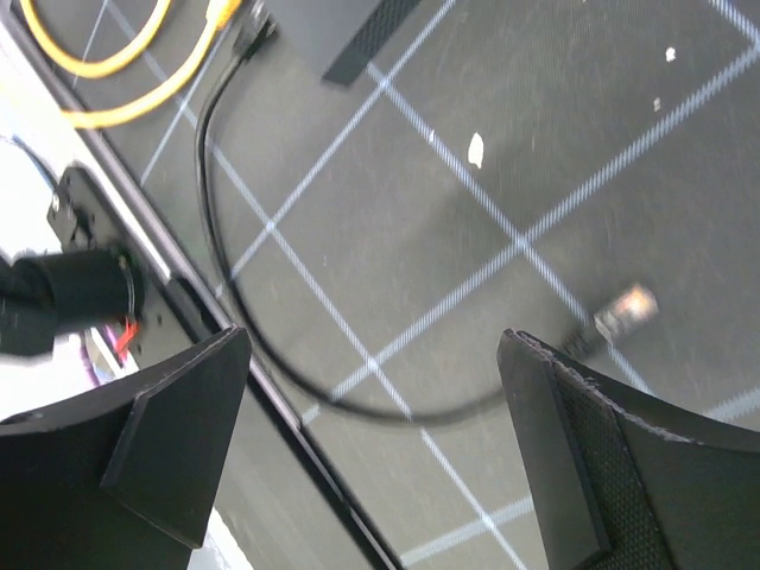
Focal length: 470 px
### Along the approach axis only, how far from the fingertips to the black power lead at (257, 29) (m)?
Around 0.179 meters.

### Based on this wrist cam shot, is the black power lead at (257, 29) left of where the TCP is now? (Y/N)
Y.

